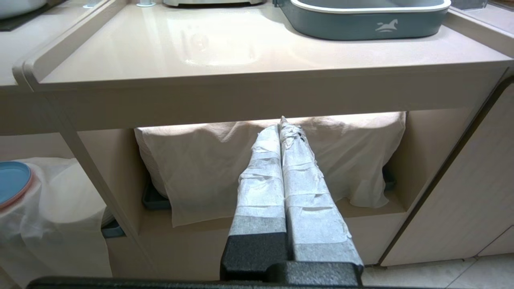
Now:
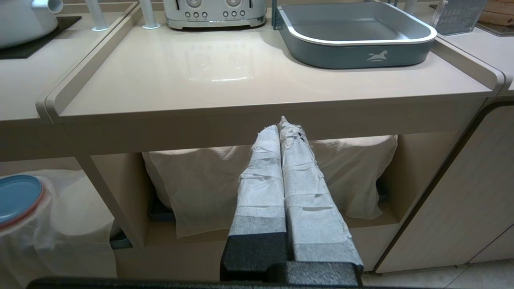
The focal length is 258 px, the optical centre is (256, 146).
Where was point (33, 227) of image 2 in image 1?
[21, 215]
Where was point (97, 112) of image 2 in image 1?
[82, 79]
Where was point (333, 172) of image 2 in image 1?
[337, 157]
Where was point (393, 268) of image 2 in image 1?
[399, 261]
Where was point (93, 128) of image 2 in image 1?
[78, 98]
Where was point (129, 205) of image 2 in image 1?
[121, 190]
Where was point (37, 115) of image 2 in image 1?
[14, 82]
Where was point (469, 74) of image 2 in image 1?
[486, 45]
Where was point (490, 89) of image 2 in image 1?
[511, 58]
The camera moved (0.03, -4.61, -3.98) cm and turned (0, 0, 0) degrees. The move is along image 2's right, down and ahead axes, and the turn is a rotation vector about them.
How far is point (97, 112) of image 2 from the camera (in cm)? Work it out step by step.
Same point in image 1: (82, 79)
Lens distortion: small
Corrected for the turn = (82, 79) rotated by (0, 0, 0) degrees = (82, 79)
Shift in y = 79 - 112 = -33 px
Pixels from centre = 79 - 146 = -67 px
Depth = (focal length · move down - pixels from centre · move ahead) / shift = (258 · (-4.61) - (-67) · (-3.98)) / (-33) = (-1189.38 - 266.66) / (-33) = -1456.04 / (-33) = 44.1 cm
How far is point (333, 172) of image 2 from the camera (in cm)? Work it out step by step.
Same point in image 1: (337, 157)
Lens distortion: small
Corrected for the turn = (337, 157) rotated by (0, 0, 0) degrees = (337, 157)
Shift in y = 157 - 172 = -15 px
Pixels from centre = 157 - 146 = 11 px
Depth = (focal length · move down - pixels from centre · move ahead) / shift = (258 · (-4.61) - 11 · (-3.98)) / (-15) = (-1189.38 - (-43.78)) / (-15) = -1145.6 / (-15) = 76.4 cm
